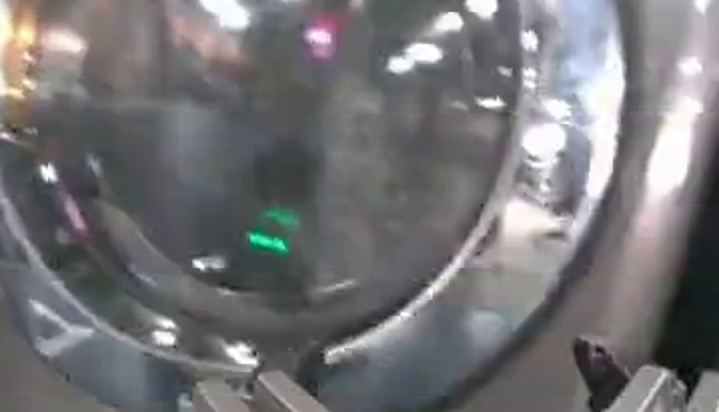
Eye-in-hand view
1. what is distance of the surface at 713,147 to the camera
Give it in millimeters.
407 mm
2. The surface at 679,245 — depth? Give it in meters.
0.415 m
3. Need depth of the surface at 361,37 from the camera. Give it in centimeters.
48.1 cm
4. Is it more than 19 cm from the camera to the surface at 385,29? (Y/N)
Y
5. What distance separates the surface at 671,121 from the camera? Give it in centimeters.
41.2 cm
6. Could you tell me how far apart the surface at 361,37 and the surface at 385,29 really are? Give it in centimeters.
1.8 cm
